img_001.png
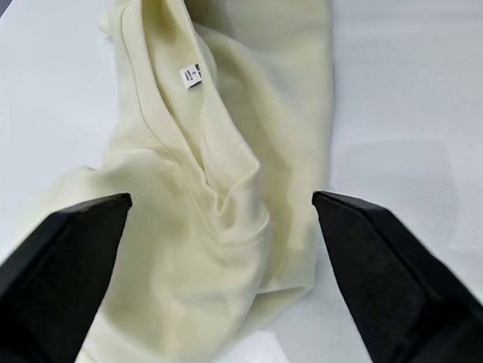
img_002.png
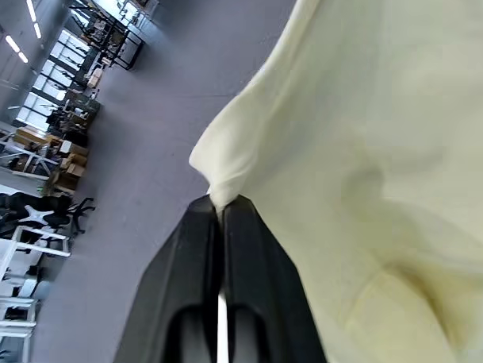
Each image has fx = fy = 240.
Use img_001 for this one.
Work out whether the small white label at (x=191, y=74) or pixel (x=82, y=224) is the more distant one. the small white label at (x=191, y=74)
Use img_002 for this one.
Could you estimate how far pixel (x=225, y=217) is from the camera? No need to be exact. 7 cm
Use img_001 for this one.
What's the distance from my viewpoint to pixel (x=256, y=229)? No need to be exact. 10 cm
